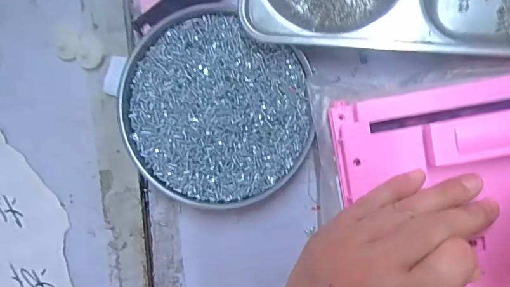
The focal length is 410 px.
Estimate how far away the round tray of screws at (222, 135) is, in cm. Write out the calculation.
Edge pixels: (214, 3), (214, 208)
True size ≈ 14.5 cm
Size in pixels = 208 − 3 = 205 px
Depth = focal length × true size / size in pixels = 410 × 14.5 / 205 = 29.0 cm
